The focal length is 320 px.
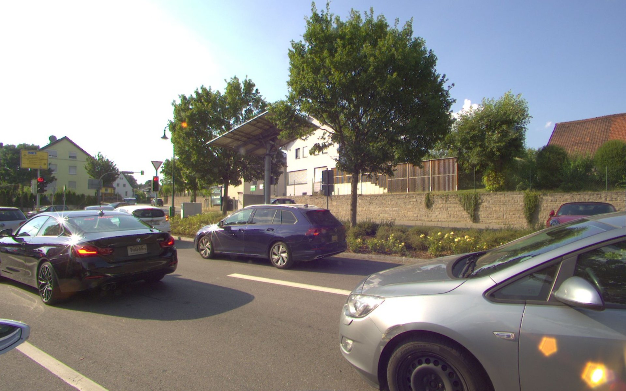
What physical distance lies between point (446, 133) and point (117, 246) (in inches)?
388

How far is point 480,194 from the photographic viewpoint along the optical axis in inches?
817

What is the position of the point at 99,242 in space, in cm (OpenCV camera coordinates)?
(-317, 59, 473)

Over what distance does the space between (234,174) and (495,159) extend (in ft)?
52.5

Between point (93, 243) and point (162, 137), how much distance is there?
2001 centimetres

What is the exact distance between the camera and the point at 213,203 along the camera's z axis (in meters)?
51.3

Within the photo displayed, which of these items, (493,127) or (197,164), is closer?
(197,164)

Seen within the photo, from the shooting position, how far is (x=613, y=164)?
55.5ft

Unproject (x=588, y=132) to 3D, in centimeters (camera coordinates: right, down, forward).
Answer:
(2889, -702, 3369)

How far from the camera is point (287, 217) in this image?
7.42 metres

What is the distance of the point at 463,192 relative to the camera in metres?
23.1

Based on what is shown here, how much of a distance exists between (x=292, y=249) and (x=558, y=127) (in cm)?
4232

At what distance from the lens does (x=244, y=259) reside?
29.1 ft

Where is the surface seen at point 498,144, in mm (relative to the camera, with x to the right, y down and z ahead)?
(10950, -3269, 18979)

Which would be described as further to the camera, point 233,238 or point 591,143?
point 591,143

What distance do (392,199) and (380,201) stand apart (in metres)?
1.25

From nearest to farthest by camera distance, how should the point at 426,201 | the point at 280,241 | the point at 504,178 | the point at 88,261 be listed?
the point at 88,261, the point at 280,241, the point at 504,178, the point at 426,201

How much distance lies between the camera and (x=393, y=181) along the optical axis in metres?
28.3

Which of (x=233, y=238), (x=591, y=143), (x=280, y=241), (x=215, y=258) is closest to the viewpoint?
(x=280, y=241)

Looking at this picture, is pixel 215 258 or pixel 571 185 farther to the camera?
pixel 571 185

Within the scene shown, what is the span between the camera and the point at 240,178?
18053 mm

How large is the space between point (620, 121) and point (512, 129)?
2250 centimetres

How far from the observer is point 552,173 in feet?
61.9
